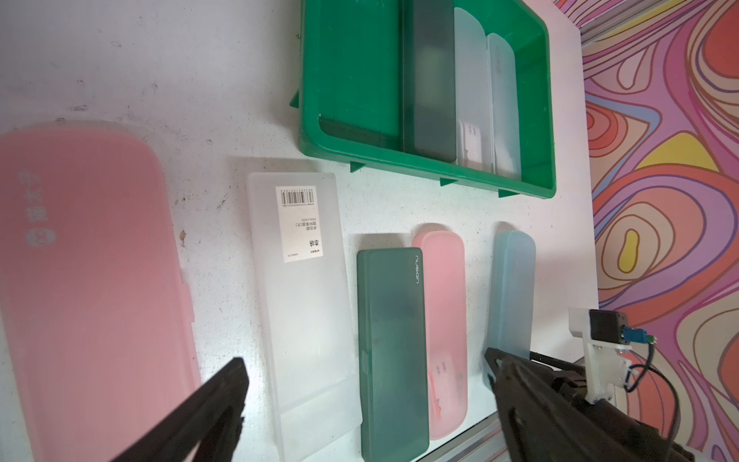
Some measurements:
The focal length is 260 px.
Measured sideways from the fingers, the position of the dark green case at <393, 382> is 0.9in to the right.
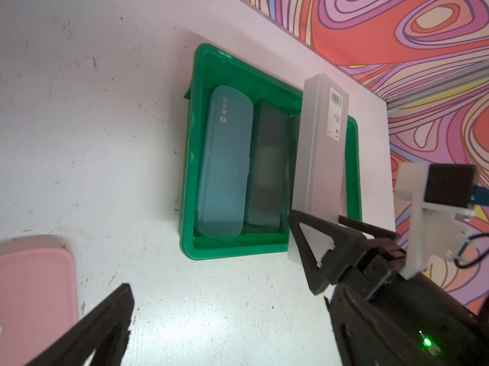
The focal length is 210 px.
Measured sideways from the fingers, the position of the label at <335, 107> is 5.3in to the right.
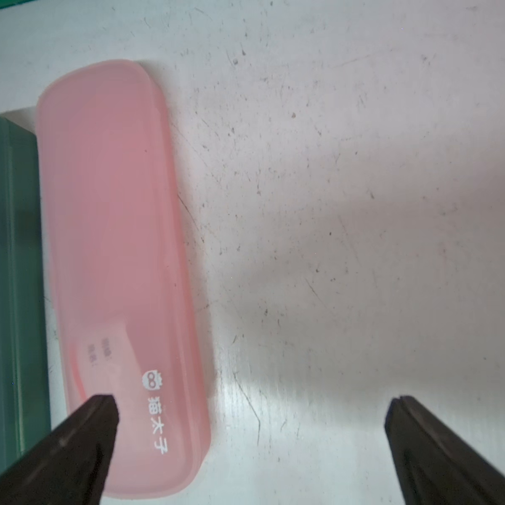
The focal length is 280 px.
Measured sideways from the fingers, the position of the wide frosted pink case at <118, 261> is 3.2in to the left.
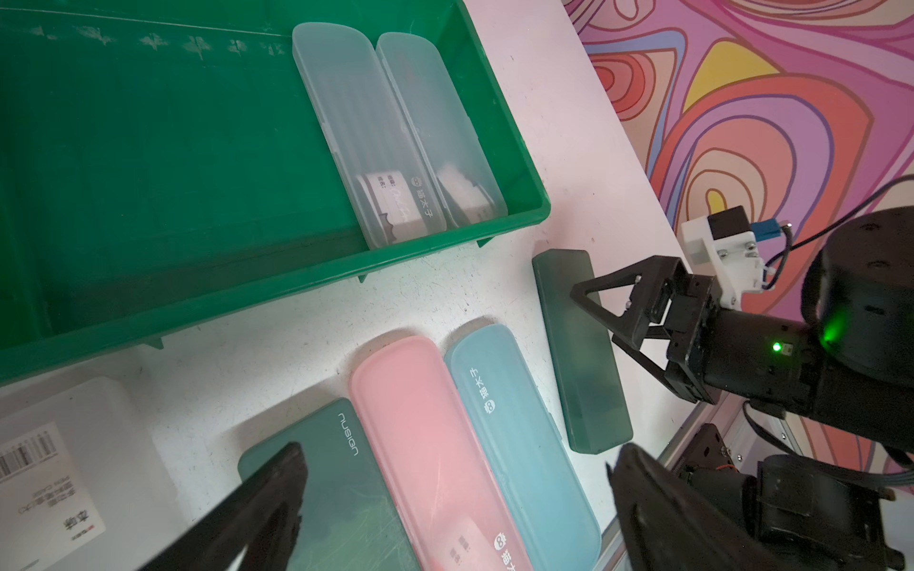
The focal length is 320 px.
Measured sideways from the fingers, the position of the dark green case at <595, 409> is 5.5in to the right.
